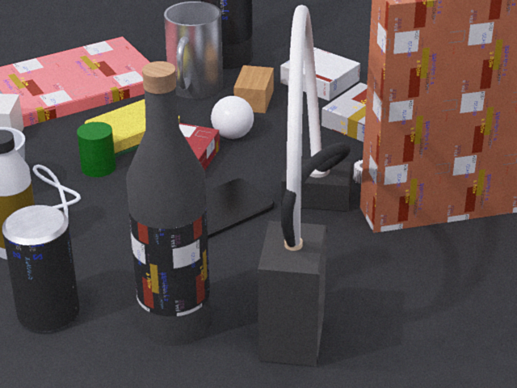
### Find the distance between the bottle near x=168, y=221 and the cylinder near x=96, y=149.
0.36 meters

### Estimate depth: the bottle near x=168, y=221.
1.02 meters

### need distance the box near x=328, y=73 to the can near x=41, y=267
0.61 meters

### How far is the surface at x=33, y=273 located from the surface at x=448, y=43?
0.50 meters

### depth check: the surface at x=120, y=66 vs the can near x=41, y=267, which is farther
the surface at x=120, y=66

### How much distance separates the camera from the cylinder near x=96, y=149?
1.35 meters

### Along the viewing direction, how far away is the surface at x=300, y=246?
1.04 meters

